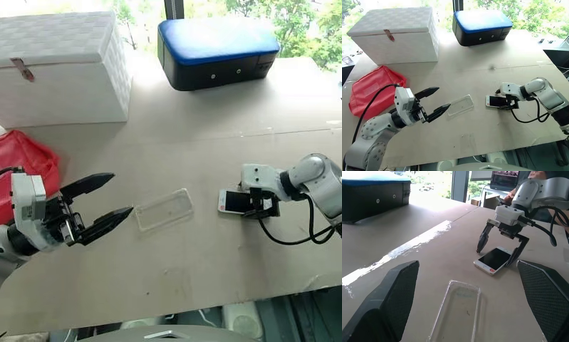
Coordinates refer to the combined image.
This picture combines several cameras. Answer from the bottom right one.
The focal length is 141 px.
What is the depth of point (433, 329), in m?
0.174
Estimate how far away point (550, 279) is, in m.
0.066
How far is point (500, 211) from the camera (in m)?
0.260
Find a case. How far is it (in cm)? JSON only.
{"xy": [457, 312], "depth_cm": 20.1}
